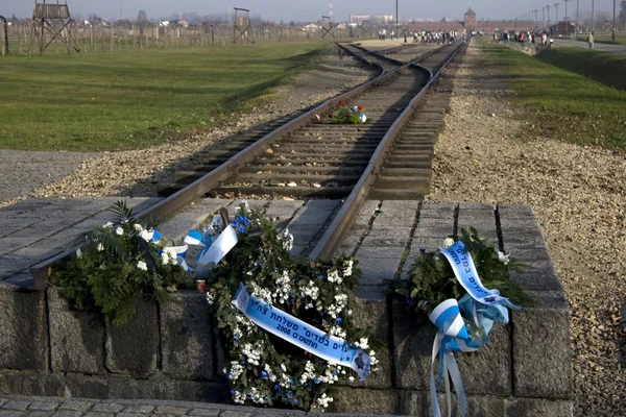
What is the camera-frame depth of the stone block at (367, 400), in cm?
450.4
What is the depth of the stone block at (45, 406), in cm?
428.5
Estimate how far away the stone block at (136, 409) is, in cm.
422.7
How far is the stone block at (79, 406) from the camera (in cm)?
427.0
